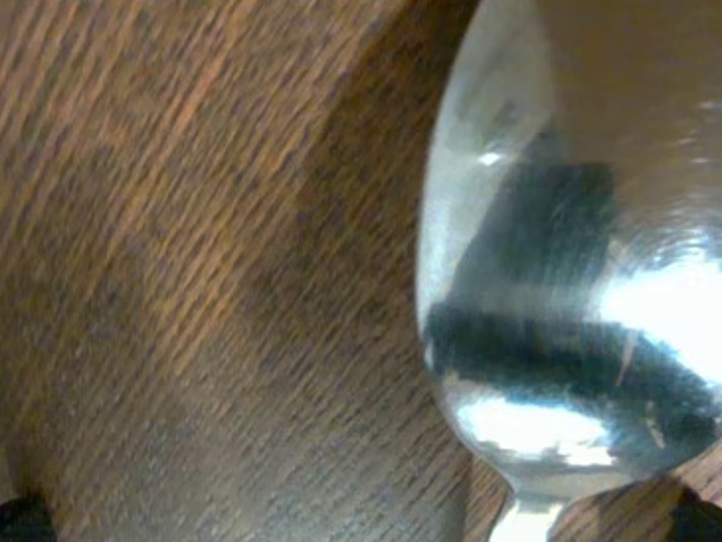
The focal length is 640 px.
Estimate the distance between the camera and pixel (6,103).
[A] 12.2 centimetres
[B] 7.1 centimetres
[C] 20.9 centimetres
B
What's the length of the vector from pixel (175,107) to pixel (6,103)? (Unit: centimetres)
1.9 centimetres
Depth reading at pixel (117,366)?
[A] 15.5 centimetres
[B] 2.4 centimetres
[C] 4.5 centimetres
[D] 8.4 centimetres
D
Pixel (507,293) or pixel (295,450): which one is farther away from the camera?
[A] pixel (507,293)
[B] pixel (295,450)
B
Less than 8.5 centimetres from the camera: is that where pixel (594,26) is?
[A] No
[B] Yes
B
